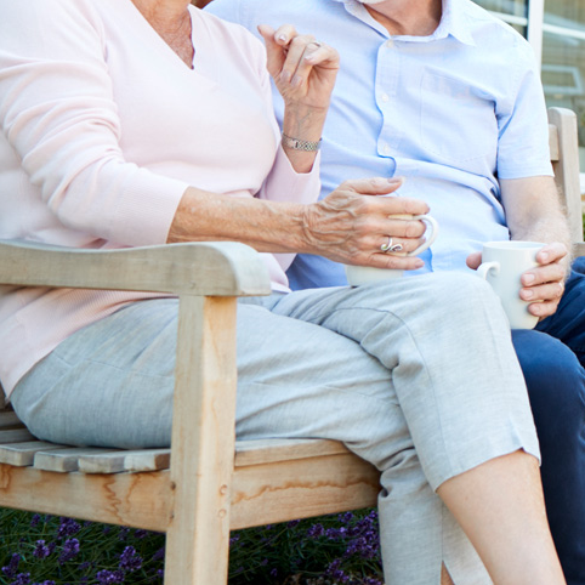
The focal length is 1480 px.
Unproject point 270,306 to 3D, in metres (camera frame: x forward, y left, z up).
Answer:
(2.27, 0.03, -0.02)

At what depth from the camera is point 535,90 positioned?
283cm

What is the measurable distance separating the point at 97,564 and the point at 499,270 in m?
1.10

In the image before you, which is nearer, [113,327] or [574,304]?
[113,327]

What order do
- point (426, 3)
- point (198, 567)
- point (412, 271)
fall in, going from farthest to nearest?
point (426, 3) → point (412, 271) → point (198, 567)

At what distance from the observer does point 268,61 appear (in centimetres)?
236

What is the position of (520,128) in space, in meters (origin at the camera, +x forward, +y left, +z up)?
(2.79, -0.43, 0.31)

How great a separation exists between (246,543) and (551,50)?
3.70 meters

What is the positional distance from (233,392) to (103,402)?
0.79ft

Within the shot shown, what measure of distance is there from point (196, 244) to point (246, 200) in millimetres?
284

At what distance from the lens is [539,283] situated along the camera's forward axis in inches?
87.3

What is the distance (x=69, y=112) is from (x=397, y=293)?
19.5 inches

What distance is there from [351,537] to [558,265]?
128 centimetres

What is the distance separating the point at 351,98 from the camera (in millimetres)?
2698

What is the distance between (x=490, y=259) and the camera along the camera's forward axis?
7.28 ft

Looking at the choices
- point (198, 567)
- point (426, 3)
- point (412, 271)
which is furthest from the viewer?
point (426, 3)

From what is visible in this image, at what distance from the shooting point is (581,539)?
7.18ft

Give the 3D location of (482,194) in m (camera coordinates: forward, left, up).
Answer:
(2.77, -0.36, 0.18)

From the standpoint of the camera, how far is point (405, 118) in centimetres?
270

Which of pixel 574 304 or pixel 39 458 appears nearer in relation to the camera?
pixel 39 458

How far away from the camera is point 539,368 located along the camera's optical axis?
2.14 m

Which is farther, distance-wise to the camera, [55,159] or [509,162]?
[509,162]

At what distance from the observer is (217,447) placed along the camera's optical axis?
176 centimetres
